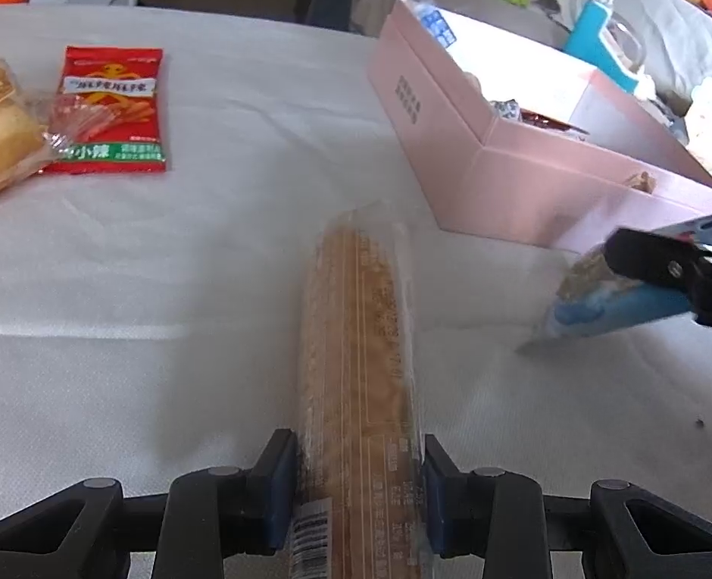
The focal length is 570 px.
Depth estimate for pixel (201, 30), please. Use a full sentence.

From the lens, pixel (201, 30) is about 39.1 cm away.

Determine whether pixel (679, 278) or the worktop at (122, 281) is closer to the camera. Use a full sentence.

Of pixel (679, 278) and the worktop at (122, 281), the one in front from the camera's view is pixel (679, 278).

what depth is pixel (26, 516) at
Use a full sentence.

Measured from the camera, pixel (26, 516) is 7.5 cm away.

How far away from the viewer does pixel (367, 399) sit? Use a full sentence.

The picture puts pixel (367, 399) at a depth of 13.9 cm.

